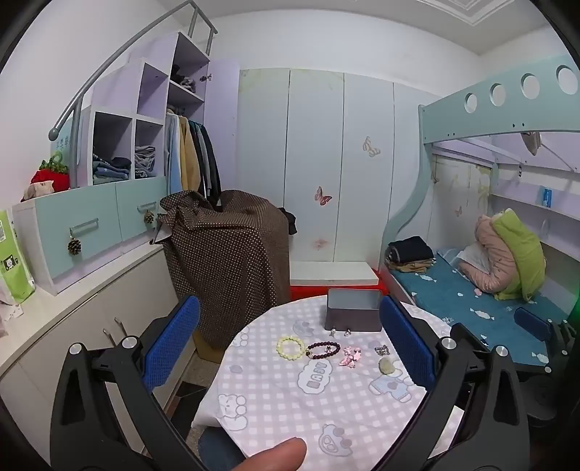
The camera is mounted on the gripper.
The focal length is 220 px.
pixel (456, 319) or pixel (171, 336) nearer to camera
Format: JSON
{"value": "pixel (171, 336)"}

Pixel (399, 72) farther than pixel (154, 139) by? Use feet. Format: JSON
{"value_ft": 1.1}

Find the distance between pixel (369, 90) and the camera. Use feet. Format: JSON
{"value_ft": 4.3}

